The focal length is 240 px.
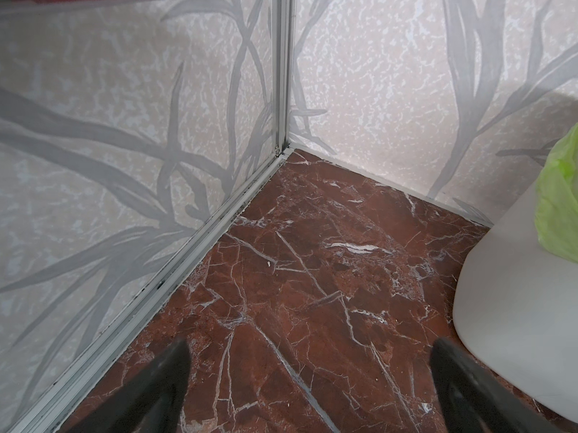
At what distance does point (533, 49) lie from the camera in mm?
321

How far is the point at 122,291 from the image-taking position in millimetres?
394

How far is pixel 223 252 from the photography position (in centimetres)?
41.7

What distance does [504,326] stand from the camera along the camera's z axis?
0.26 metres

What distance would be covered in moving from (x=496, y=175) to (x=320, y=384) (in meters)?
0.48

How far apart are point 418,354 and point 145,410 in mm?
364

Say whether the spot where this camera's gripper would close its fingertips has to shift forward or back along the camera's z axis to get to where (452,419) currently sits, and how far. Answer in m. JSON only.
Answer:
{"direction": "back", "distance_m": 0.017}

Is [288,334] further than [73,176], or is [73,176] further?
[288,334]

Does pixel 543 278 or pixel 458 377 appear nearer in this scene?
pixel 458 377

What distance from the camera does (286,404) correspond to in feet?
0.97

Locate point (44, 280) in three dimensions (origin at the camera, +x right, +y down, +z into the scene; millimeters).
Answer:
(-268, 66, 295)

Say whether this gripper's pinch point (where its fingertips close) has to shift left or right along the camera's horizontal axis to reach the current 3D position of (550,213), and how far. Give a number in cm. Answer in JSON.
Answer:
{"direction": "right", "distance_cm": 23.4}

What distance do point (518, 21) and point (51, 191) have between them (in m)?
0.61

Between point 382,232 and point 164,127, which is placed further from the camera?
point 382,232

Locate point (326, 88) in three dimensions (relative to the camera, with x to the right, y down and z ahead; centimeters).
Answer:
(8.2, -25.3, 50.9)

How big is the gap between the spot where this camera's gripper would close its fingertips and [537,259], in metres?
0.27

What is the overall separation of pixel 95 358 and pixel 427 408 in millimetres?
448

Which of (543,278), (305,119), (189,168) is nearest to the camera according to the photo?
(543,278)

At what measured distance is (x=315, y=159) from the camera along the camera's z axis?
576 millimetres

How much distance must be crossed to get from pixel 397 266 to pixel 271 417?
28.1 cm

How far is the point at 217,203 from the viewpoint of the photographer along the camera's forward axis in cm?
52.6

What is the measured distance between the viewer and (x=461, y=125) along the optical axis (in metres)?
0.43

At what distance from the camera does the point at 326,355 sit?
1.076ft

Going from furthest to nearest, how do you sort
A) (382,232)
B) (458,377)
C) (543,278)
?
1. (382,232)
2. (543,278)
3. (458,377)

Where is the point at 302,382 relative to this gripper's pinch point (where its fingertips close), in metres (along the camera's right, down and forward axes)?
(0.011, 0.147, 0.216)

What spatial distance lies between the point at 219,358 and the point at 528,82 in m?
0.59

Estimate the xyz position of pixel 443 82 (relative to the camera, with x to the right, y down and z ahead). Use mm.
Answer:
(271, -218, 400)
